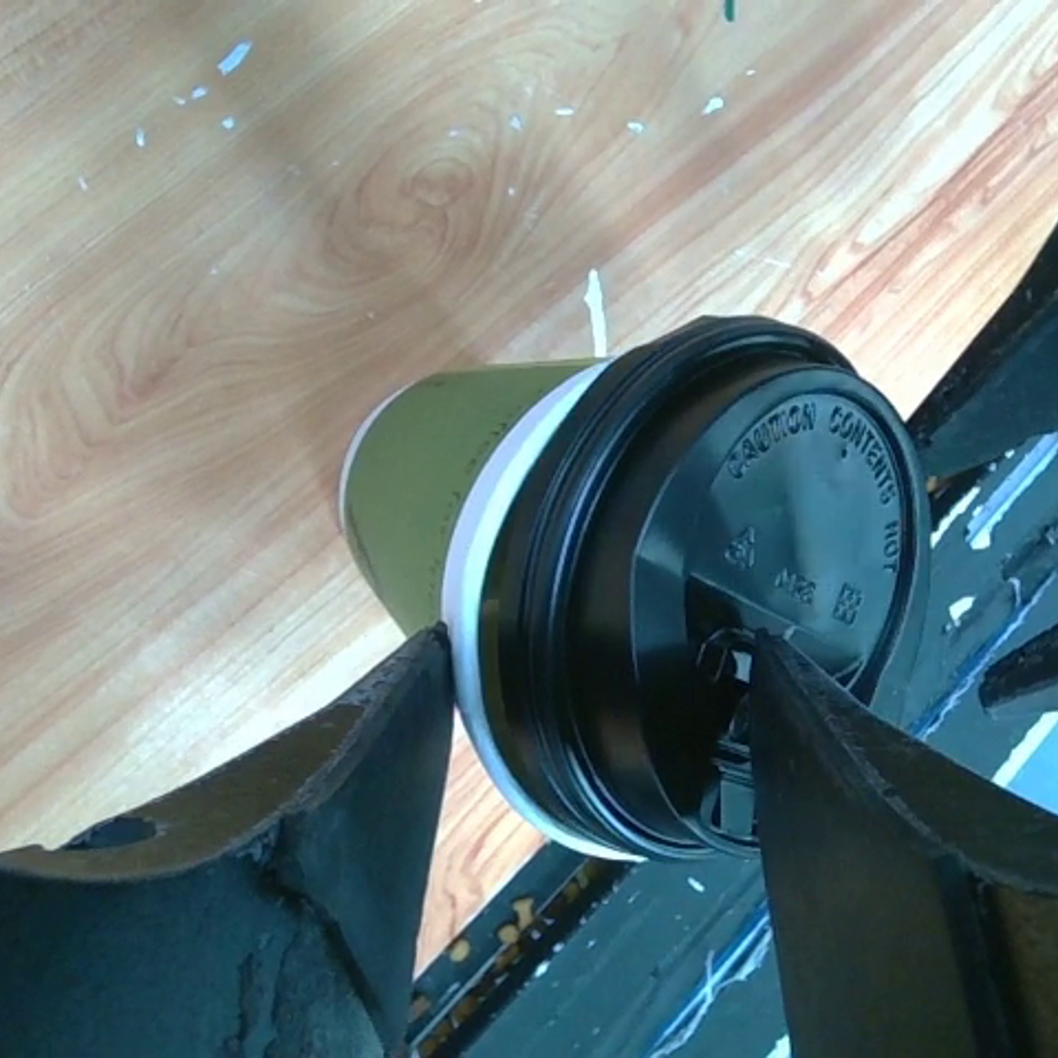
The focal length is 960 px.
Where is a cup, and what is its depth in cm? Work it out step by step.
Location: (635, 505)
Endpoints: (603, 363), (705, 855)
Size in pixels = sqrt((705 - 603)^2 + (855 - 363)^2) = 502 px
Actual size ≈ 7.3 cm
Distance from the camera = focal length * actual size / size in pixels = 960 * 7.3 / 502 = 14.0 cm
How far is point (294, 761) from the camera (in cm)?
9.2
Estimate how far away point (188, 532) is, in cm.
21.7
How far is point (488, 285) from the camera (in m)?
0.241
